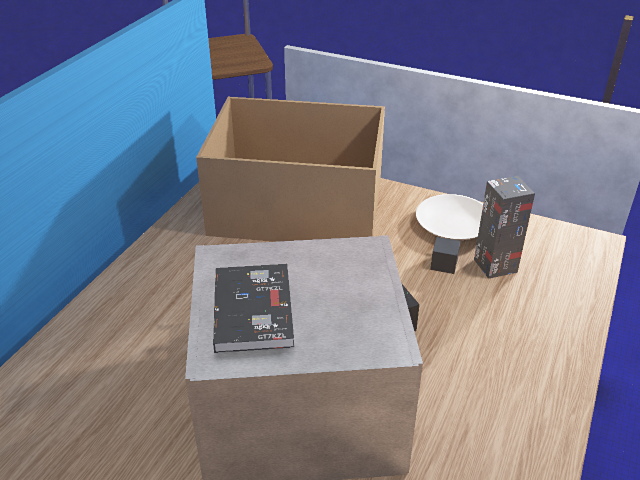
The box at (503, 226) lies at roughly 1.52 m from the camera.
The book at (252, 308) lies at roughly 1.11 m from the camera.
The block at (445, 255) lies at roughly 1.59 m from the camera.
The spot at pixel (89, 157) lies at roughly 1.60 m from the camera.
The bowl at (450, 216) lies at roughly 1.78 m from the camera.
